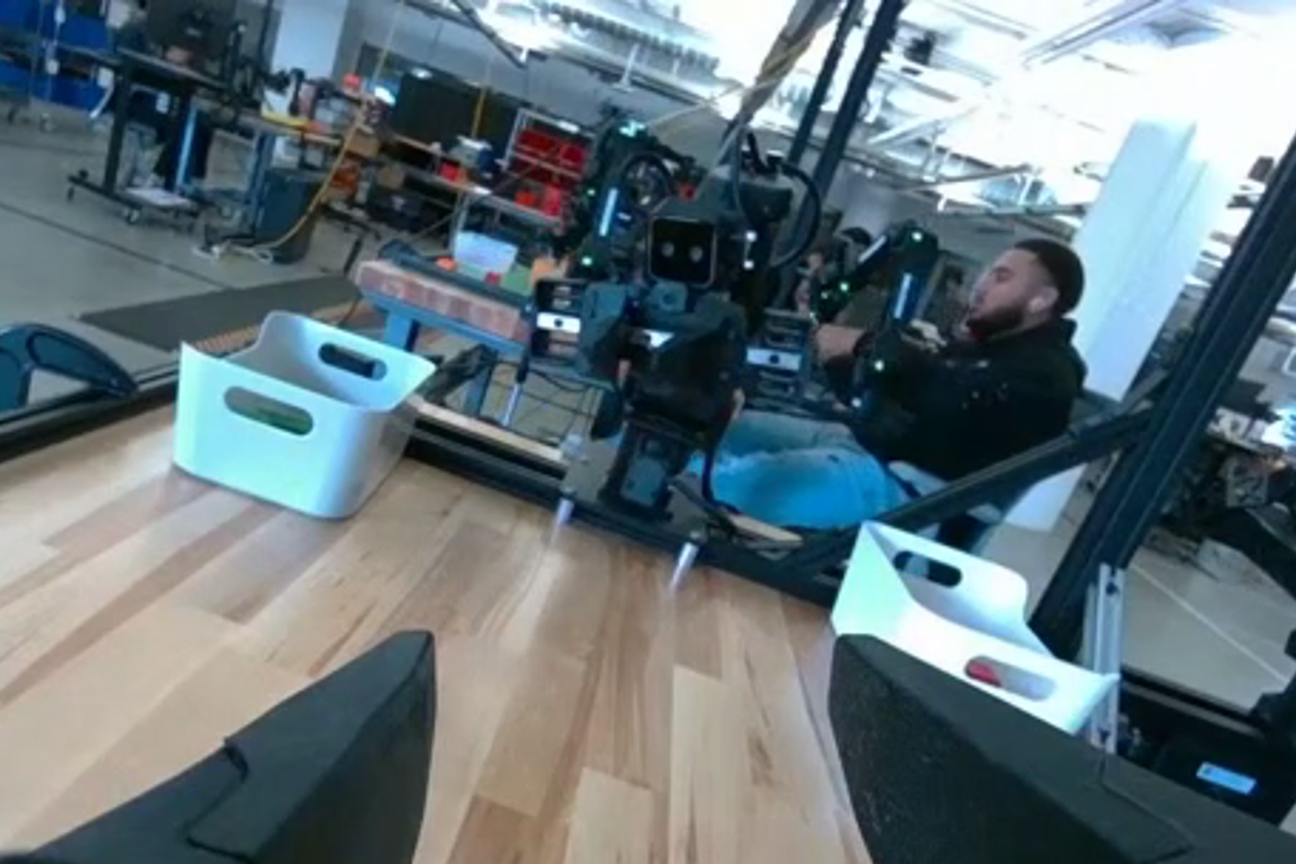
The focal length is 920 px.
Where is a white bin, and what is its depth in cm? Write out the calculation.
Location: (885, 586)
Opposite edges: (847, 568), (1116, 684)
Size in the image = √((1116 - 847)² + (684 - 568)²) = 293 px
Actual size ≈ 19.4 cm
Distance = focal length · actual size / size in the image = 920 · 19.4 / 293 = 60.9 cm
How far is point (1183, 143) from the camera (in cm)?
389.1
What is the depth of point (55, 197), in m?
5.227
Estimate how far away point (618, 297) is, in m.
0.579
